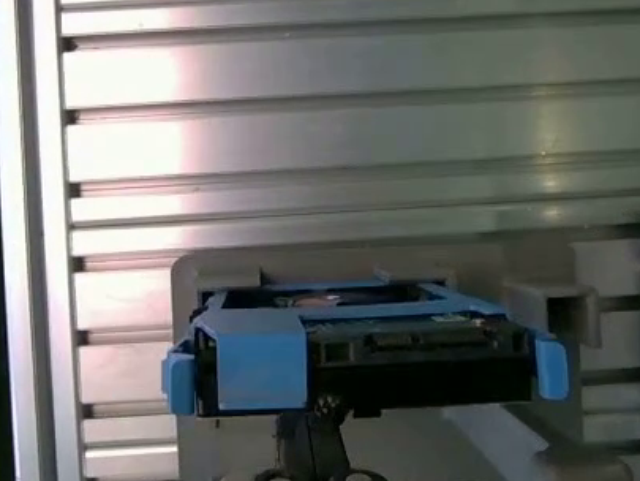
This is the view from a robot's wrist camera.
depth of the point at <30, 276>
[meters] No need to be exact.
0.33 m

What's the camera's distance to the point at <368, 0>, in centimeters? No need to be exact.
34 cm

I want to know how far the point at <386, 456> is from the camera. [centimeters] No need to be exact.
35 cm

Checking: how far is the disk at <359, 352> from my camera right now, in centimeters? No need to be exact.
19 cm

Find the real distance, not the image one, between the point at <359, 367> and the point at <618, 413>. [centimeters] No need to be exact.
24 cm

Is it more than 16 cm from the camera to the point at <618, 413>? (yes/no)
yes

